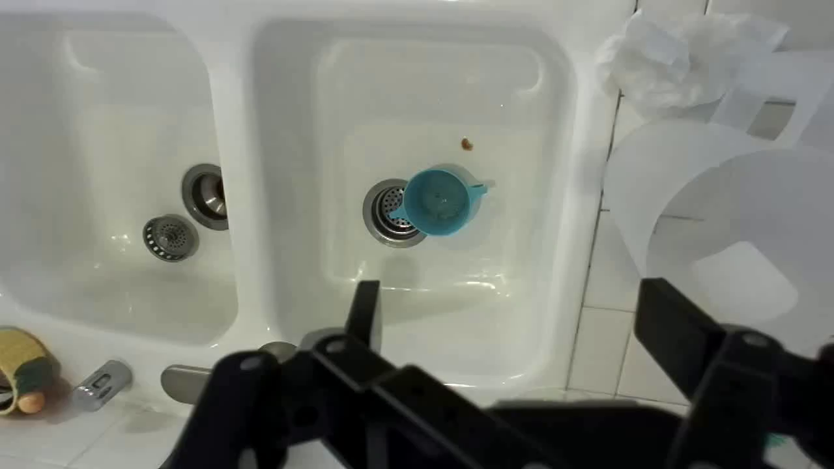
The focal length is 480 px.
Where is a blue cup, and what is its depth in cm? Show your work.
Location: (438, 202)
Edges: (407, 181), (472, 218)
Span in the image = √((472 - 407)² + (218 - 181)²) = 75 px
Physical span ≈ 10.6 cm
Distance from the camera = focal length × physical span / span in the image = 480 × 10.6 / 75 = 67.8 cm
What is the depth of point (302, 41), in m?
0.606
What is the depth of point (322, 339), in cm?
11.7
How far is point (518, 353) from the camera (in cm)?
60.5
